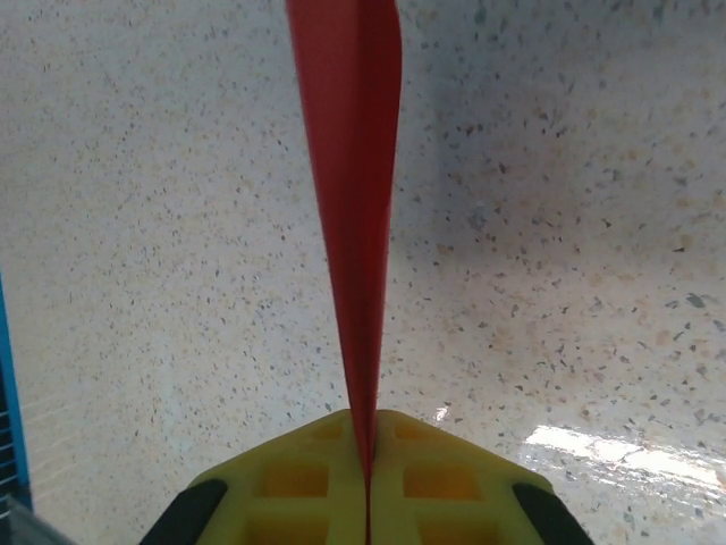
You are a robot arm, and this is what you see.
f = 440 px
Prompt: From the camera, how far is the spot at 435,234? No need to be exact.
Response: roughly 0.18 meters

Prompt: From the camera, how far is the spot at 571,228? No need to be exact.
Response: roughly 0.15 meters

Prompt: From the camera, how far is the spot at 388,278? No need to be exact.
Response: roughly 0.19 meters

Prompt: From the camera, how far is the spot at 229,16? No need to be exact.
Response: roughly 0.22 meters

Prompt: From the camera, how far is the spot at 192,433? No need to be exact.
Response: roughly 0.28 meters

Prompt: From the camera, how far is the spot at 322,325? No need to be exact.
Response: roughly 0.21 meters

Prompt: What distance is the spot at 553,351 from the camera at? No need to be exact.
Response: roughly 0.16 meters

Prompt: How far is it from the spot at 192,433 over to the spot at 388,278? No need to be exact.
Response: roughly 0.18 meters

